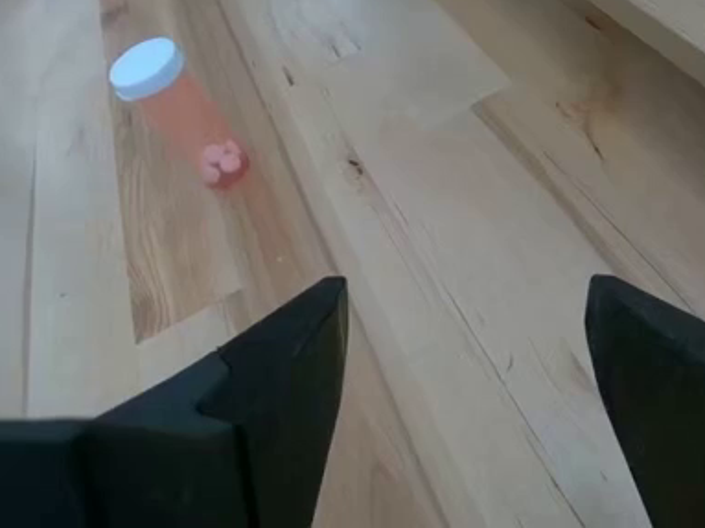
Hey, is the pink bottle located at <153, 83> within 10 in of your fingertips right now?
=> Yes.
